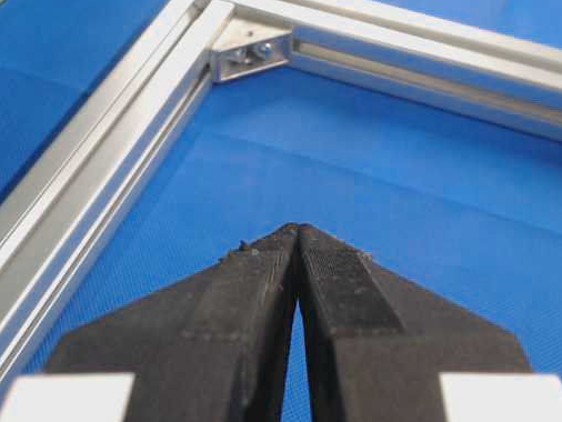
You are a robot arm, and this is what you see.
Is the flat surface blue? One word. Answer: Yes
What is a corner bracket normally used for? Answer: It is used to join two bars or panels firmly at an angle.
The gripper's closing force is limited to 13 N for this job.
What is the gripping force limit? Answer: 13 N
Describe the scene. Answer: A dark gripper with two fingers meeting at the tips points over a blue textured surface. Silver metal rails run along the left side and across the top, meeting at a corner with a small bolted bracket. The blue surface inside the frame looks empty.
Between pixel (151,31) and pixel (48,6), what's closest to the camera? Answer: Pixel (151,31).
